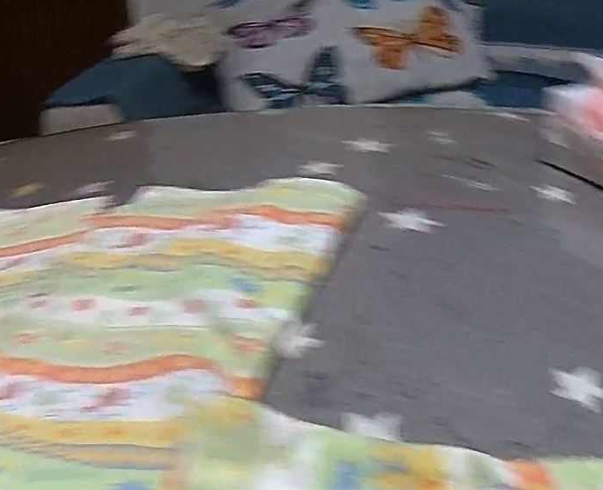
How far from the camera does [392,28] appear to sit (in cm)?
146.0

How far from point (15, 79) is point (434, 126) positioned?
2280mm

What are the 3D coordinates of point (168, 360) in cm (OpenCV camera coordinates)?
(-5.8, 4.7, 27.1)

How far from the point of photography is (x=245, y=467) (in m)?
0.21

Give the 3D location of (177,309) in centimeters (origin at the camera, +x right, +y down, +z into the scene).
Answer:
(-6.0, 2.9, 31.1)

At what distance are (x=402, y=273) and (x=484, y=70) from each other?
50.91 inches

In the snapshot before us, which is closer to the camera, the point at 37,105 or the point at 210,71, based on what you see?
the point at 210,71

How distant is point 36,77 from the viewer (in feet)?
7.57

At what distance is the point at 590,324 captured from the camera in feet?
0.89

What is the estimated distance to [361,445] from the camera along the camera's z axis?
0.688 feet

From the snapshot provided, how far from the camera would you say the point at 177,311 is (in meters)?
0.31

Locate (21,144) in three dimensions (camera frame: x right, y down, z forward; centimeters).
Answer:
(-28.9, -11.5, 61.8)

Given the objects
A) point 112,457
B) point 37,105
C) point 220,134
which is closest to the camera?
point 112,457

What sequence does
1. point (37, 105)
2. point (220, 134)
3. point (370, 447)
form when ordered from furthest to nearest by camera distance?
1. point (37, 105)
2. point (220, 134)
3. point (370, 447)

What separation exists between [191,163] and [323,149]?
99 mm

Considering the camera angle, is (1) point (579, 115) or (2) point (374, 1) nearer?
(1) point (579, 115)

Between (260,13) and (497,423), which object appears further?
(260,13)

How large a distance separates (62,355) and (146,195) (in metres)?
0.16

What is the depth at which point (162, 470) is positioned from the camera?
8.48 inches

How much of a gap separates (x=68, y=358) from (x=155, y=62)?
4.109 feet

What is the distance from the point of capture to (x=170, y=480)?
21.1 centimetres

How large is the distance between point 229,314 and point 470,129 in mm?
284

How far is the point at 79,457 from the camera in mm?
233
